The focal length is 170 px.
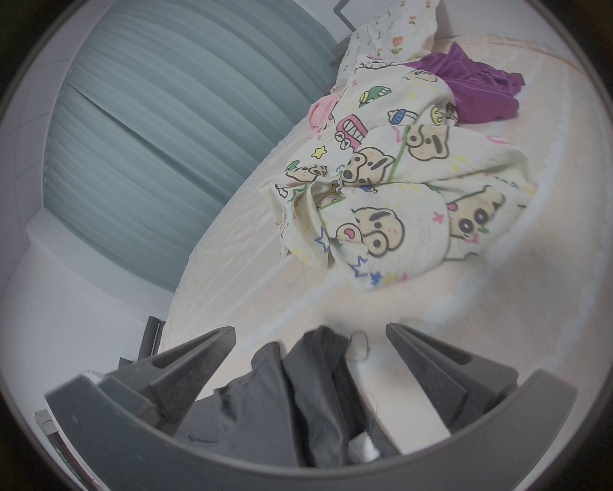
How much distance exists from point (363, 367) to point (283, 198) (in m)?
0.15

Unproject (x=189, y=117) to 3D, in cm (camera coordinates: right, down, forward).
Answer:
(-87.6, -96.0, 88.1)

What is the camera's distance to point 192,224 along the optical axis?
57.60 inches

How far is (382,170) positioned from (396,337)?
118 millimetres

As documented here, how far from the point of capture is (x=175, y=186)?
118.5 centimetres

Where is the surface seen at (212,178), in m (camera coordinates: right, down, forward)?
(-0.797, -0.572, 1.236)

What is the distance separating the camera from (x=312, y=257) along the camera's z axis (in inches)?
6.02

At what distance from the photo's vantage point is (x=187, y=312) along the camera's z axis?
49.9 cm

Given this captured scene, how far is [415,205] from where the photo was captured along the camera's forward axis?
3.79 inches

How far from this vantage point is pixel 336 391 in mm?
85

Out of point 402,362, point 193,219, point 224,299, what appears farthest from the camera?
point 193,219

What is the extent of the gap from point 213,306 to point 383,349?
0.36 meters

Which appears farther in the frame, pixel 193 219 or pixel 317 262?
pixel 193 219

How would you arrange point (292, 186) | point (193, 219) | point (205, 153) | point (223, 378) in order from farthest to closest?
point (193, 219)
point (205, 153)
point (223, 378)
point (292, 186)

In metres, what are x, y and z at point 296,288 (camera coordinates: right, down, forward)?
(-0.011, 0.048, 0.185)

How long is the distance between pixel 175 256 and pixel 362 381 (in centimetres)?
223.7

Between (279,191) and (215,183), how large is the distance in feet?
4.71

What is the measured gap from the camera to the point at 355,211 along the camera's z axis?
0.11 metres

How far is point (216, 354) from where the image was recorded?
0.07m

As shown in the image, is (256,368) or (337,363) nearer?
(337,363)

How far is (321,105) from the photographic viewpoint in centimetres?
22.5

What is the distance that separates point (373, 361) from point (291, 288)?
0.391ft

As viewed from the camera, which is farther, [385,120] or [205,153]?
[205,153]
